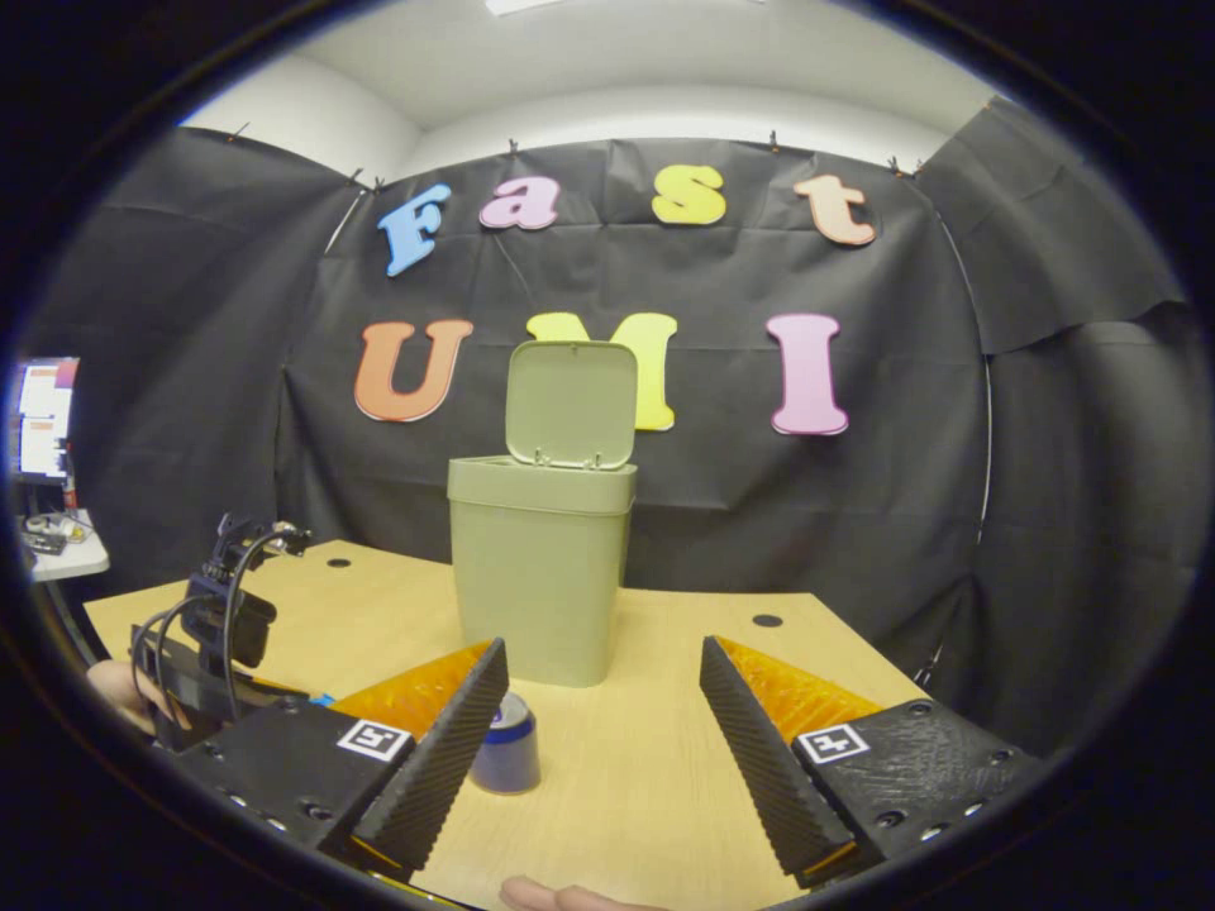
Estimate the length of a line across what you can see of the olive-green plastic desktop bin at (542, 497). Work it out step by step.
Physical size ~ 18.8 cm
Opposite edges: (449, 499), (628, 518)
Size in the image = sqrt((628 - 449)**2 + (518 - 499)**2) = 180 px
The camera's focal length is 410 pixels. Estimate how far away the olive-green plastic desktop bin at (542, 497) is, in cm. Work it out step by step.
Depth = focal length * physical size / size in the image = 410 * 18.8 / 180 = 42.8 cm
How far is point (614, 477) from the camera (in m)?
0.393
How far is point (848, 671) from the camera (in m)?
0.419
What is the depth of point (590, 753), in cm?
29.6
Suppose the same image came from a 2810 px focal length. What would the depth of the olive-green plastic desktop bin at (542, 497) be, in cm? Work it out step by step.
Depth = focal length * physical size / size in the image = 2810 * 18.8 / 180 = 293.5 cm
